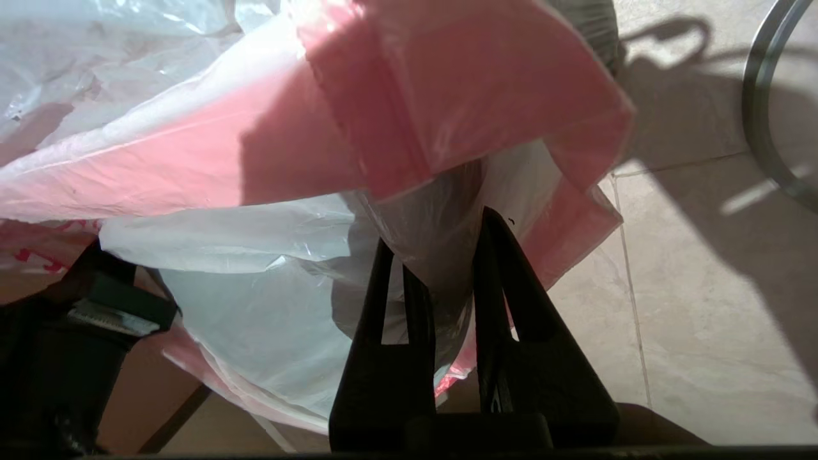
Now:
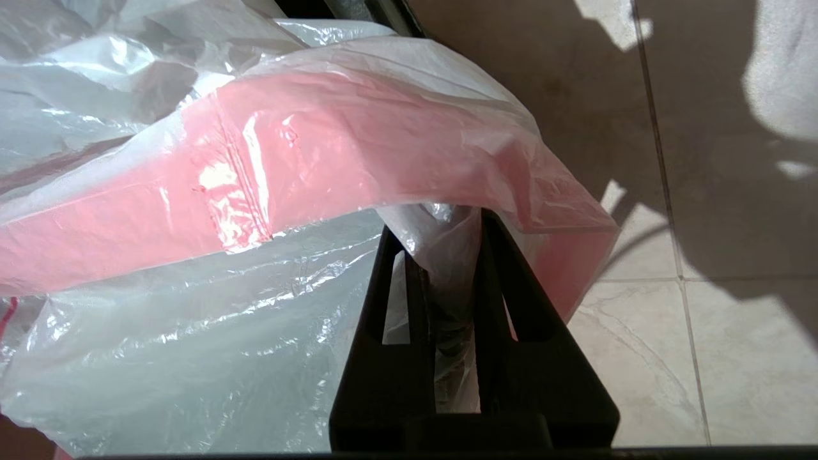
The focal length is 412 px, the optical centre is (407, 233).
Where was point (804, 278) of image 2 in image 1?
[698, 163]
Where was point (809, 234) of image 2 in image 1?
[701, 129]
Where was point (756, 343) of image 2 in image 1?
[667, 220]
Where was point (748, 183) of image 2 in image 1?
[660, 92]
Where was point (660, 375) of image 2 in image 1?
[598, 260]
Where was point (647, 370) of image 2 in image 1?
[588, 257]
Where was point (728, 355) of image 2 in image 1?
[648, 233]
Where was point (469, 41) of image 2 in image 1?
out of view
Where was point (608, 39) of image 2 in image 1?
out of view
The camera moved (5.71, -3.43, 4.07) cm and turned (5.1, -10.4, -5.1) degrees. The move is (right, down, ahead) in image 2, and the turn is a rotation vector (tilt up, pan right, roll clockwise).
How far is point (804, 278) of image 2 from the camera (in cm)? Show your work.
Same point in image 1: (698, 163)
Lens distortion: too large to triangulate
Estimated depth ≈ 25.8 cm
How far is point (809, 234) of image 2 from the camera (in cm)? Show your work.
Same point in image 1: (701, 129)
Lens distortion: too large to triangulate
Estimated depth ≈ 24.8 cm
